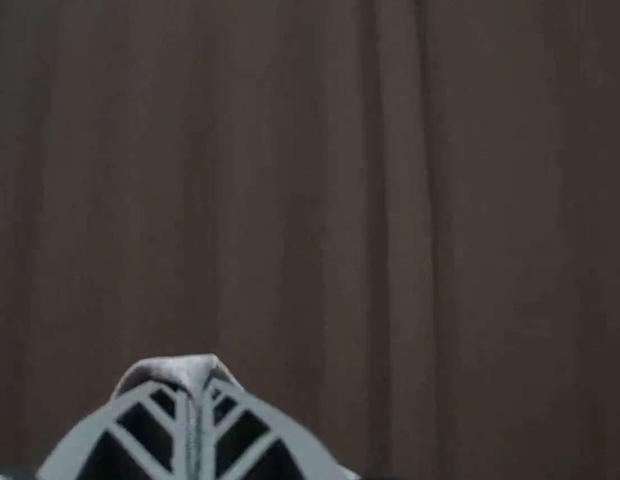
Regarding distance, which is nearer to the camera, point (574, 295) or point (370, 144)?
point (574, 295)

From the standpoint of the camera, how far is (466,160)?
82.0 cm

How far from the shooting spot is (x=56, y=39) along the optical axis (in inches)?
44.88

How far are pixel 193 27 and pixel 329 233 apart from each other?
0.53 m

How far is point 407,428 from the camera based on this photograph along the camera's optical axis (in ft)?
2.54

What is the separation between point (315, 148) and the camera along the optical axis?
0.92m

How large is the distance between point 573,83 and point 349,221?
0.38m

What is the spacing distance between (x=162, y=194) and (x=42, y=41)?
57.8 centimetres

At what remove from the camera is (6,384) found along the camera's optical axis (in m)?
1.07

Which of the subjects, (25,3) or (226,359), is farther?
(25,3)

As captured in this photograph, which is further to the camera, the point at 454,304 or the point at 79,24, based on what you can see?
the point at 79,24

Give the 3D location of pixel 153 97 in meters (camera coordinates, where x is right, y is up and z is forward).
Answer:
(-0.292, 0.276, 1.016)

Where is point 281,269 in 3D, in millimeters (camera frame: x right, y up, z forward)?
(-41, -50, 912)

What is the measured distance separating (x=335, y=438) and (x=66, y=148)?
2.554 ft

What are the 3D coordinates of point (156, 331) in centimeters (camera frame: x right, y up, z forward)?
(-26.4, -16.5, 94.4)

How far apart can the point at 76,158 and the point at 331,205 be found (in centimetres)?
56.8

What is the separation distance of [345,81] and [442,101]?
0.15m

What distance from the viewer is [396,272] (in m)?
0.81

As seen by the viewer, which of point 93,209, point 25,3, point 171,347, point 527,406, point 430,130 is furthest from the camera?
point 25,3

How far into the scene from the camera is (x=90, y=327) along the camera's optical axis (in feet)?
3.29

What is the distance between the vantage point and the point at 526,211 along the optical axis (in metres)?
0.80

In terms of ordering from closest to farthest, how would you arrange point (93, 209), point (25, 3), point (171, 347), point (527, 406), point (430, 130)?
point (527, 406) < point (430, 130) < point (171, 347) < point (93, 209) < point (25, 3)

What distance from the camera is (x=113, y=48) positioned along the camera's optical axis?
110.2cm
